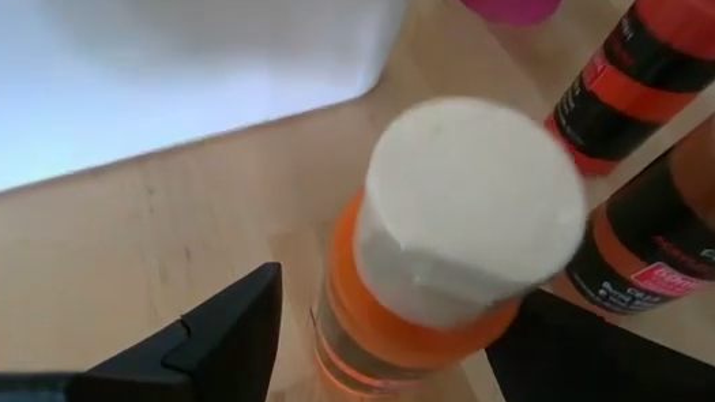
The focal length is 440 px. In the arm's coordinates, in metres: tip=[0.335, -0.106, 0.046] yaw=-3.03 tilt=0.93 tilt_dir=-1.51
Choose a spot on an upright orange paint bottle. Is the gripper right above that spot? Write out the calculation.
Upright orange paint bottle: pixel (444, 248)
Spot straight below the gripper: (379, 282)
Offset right in the image ≈ -0.002 m
Offset up in the image ≈ -0.021 m (as if seen from straight overhead; perspective puts the point's pixel above the landing spot)
Image right, in the arm's axes = (cos(yaw), sin(yaw)) = (cos(-3.03), sin(-3.03)) = (-0.994, -0.111)
Image up, in the arm's axes = (-sin(yaw), cos(yaw)) = (0.111, -0.994)
Move = offset right · image right + offset up · image up = -0.002 · (-0.994, -0.111) + (-0.021) · (0.111, -0.994) = (0.000, 0.021) m
Goal = tip + move = (0.335, -0.106) + (0.000, 0.021) = (0.335, -0.085) m
Distance to move = √(0.000² + 0.021²) = 0.021 m
Lined up (within 0.02 m)? 0.021 ≥ 0.02, so no
